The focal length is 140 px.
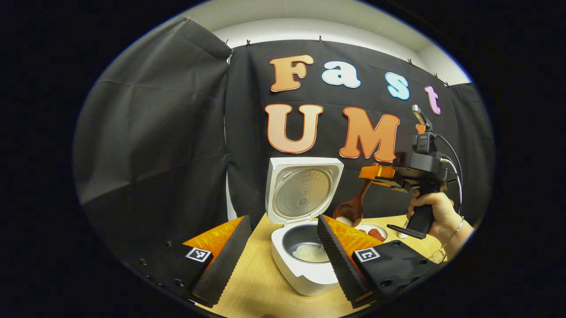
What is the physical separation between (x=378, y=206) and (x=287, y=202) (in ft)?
2.350

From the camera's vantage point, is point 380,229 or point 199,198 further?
point 199,198

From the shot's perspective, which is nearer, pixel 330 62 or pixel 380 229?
pixel 380 229

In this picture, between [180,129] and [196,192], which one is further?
[196,192]

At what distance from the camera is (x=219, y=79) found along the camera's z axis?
753mm

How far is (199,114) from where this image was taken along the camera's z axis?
2.122 ft

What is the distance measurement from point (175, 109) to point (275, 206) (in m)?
0.647

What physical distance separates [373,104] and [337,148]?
1.300ft

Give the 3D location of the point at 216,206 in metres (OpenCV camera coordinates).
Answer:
(-0.428, 0.328, 0.798)

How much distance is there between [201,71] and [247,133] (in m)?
0.564

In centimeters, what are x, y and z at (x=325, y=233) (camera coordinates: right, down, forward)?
(4.0, 7.8, 11.4)

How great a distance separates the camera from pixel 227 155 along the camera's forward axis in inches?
35.53

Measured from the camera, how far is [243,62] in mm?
786

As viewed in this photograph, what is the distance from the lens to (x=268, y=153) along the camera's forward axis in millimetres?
869

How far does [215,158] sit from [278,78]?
697 millimetres

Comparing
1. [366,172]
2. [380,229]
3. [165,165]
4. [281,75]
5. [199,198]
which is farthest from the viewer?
[281,75]

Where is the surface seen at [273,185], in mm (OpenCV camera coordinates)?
(-23, 67, 343)

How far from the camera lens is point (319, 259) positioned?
0.360 meters

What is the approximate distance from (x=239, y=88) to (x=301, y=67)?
0.449 metres

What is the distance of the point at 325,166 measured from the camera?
1.268 ft

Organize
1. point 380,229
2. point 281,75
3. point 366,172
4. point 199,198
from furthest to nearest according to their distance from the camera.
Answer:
1. point 281,75
2. point 199,198
3. point 380,229
4. point 366,172

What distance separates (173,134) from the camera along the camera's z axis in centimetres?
49.5

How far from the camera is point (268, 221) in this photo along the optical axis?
670mm
